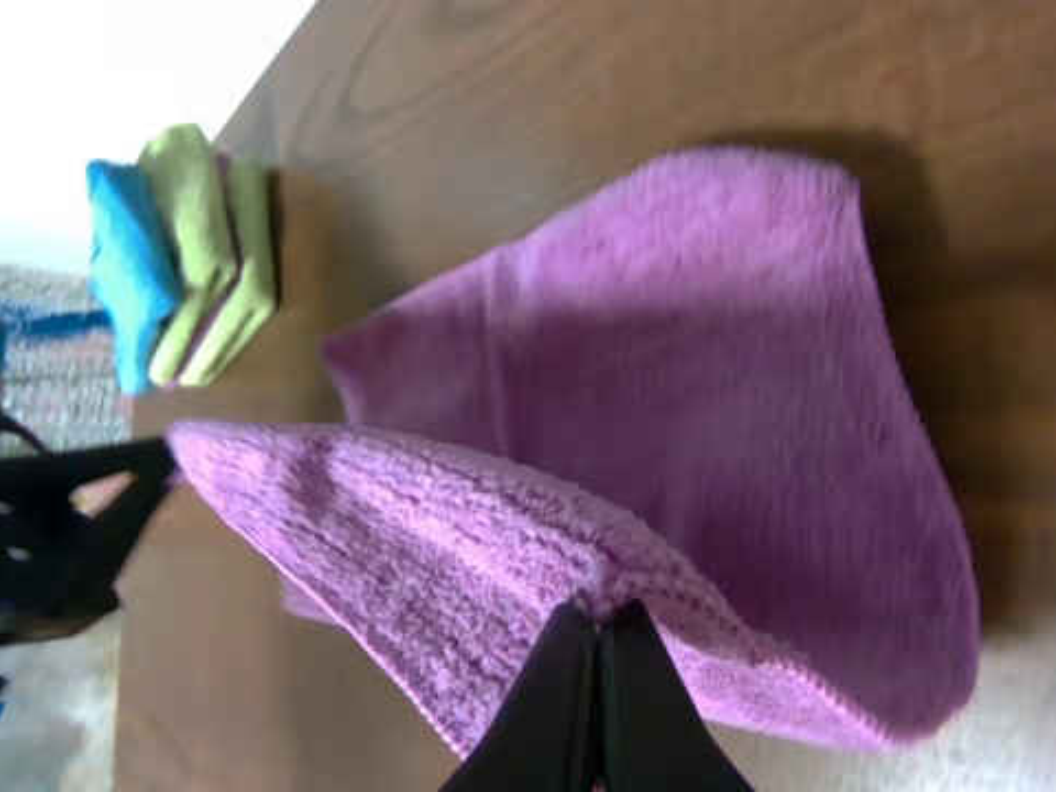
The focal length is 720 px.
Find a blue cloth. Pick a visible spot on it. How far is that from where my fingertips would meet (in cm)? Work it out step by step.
Where the fingertips would meet: at (587, 654), depth ≈ 9.5 cm
Blue cloth: at (135, 273), depth ≈ 47.7 cm
Forward = object depth − fingertip depth = 47.7 − 9.5 = 38.2 cm
Right of the fingertips ≈ -30.6 cm
Down from the fingertips ≈ -11.5 cm
Straight-line distance = √(forward² + right² + down²) = √(38.2² + (-30.6)² + (-11.5)²) = 50.3 cm
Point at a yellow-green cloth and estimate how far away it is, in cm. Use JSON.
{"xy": [251, 300], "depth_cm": 48.6}
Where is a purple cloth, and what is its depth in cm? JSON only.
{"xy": [647, 355], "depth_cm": 21.7}
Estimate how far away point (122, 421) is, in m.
1.06
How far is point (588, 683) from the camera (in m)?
0.07
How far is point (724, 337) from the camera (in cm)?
19.6
